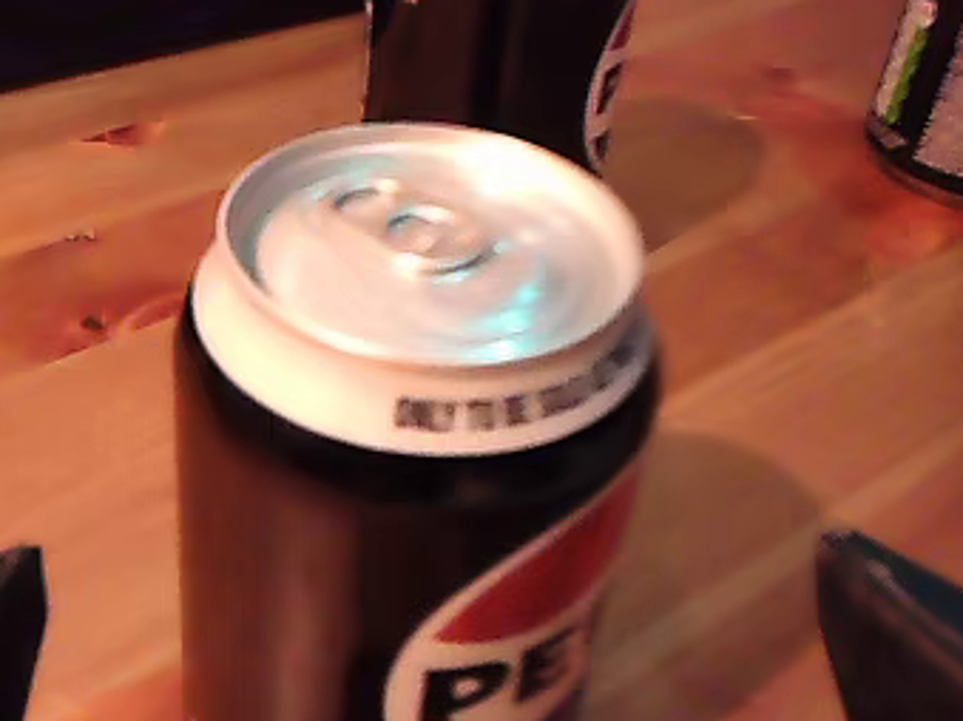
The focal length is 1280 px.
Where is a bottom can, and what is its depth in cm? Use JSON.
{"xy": [416, 378], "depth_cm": 14.5}
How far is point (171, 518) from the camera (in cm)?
27.0
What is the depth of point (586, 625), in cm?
17.9
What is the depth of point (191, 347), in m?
0.158
